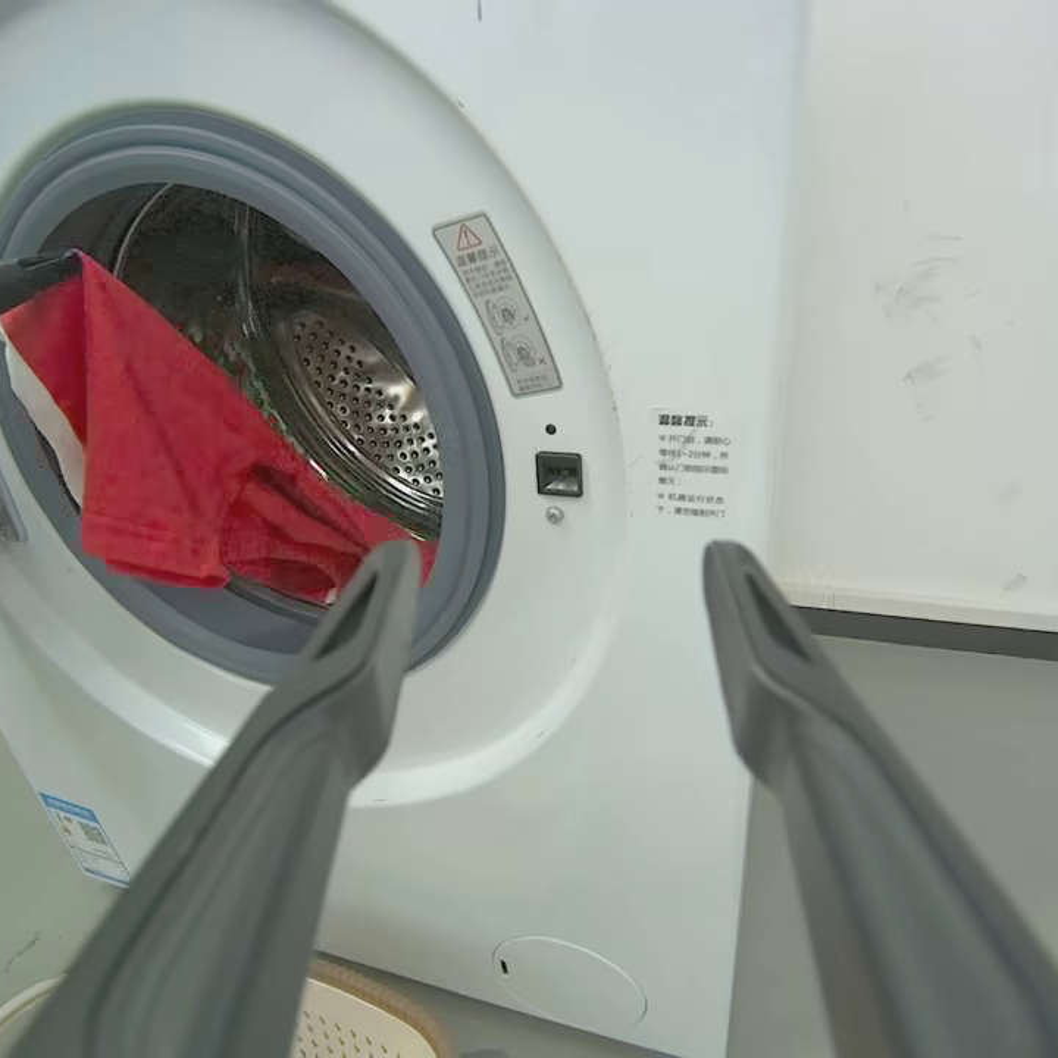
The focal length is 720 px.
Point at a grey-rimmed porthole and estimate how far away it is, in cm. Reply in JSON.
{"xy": [137, 181], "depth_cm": 35.2}
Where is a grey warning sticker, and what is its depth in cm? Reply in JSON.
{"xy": [470, 244], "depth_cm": 31.4}
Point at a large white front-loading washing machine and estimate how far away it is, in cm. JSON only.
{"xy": [516, 156], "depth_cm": 27.4}
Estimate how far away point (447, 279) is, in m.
0.326
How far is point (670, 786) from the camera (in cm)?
39.8
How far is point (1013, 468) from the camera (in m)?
0.833
